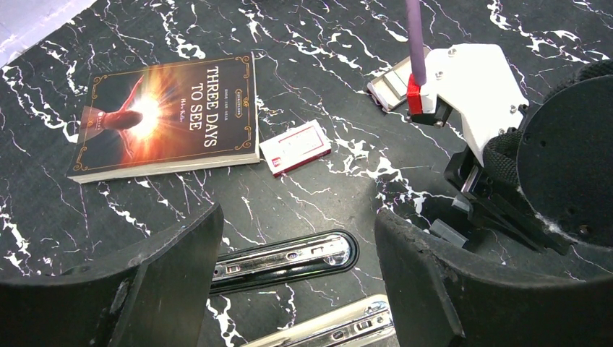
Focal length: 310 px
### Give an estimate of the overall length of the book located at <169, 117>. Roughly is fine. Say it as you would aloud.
Twenty-one centimetres

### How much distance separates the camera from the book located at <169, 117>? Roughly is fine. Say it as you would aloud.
Thirty-six centimetres

